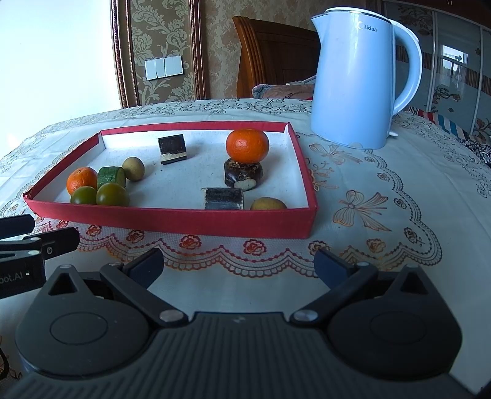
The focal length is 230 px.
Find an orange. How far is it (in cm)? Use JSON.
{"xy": [248, 146], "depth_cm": 21.6}
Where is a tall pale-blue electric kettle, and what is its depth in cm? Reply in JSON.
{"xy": [355, 103], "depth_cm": 30.5}
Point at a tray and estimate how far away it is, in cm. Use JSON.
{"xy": [168, 201], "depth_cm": 22.9}
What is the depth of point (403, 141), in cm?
36.5
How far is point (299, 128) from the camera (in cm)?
39.4
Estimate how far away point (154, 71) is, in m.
0.843
